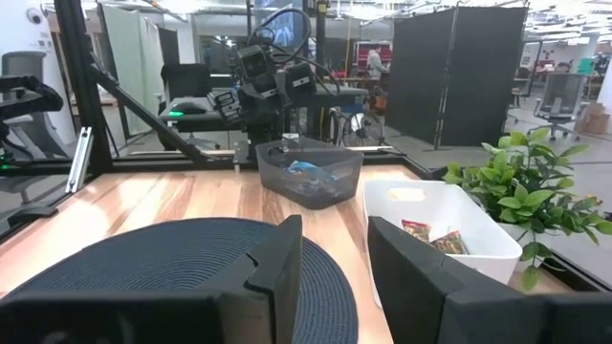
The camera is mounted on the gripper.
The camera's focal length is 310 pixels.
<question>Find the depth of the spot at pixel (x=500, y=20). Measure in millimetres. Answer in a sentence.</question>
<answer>The distance from the camera to the spot at pixel (x=500, y=20) is 3385 mm.</answer>
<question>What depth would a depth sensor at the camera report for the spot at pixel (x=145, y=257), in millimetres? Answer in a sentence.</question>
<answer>The camera is separated from the spot at pixel (x=145, y=257) by 402 mm.</answer>
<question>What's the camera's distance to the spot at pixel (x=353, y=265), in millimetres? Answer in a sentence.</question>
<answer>The camera depth at the spot at pixel (x=353, y=265) is 400 mm.</answer>
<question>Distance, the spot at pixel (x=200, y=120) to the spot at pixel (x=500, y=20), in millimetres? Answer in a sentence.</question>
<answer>The 3D distance between the spot at pixel (x=200, y=120) and the spot at pixel (x=500, y=20) comes to 3728 mm.</answer>
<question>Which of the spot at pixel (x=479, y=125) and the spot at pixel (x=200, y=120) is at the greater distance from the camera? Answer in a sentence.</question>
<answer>Of the spot at pixel (x=479, y=125) and the spot at pixel (x=200, y=120), the one sitting further away is the spot at pixel (x=479, y=125).</answer>
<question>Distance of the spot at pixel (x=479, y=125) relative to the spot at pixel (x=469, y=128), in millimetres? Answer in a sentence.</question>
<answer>The estimated distance from the spot at pixel (x=479, y=125) to the spot at pixel (x=469, y=128) is 130 mm.</answer>
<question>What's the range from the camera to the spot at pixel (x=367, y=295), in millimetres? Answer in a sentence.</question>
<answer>Along the camera's viewing axis, the spot at pixel (x=367, y=295) is 348 mm out.</answer>
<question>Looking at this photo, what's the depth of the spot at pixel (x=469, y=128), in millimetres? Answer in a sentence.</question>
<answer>The photo places the spot at pixel (x=469, y=128) at a depth of 3792 mm.</answer>
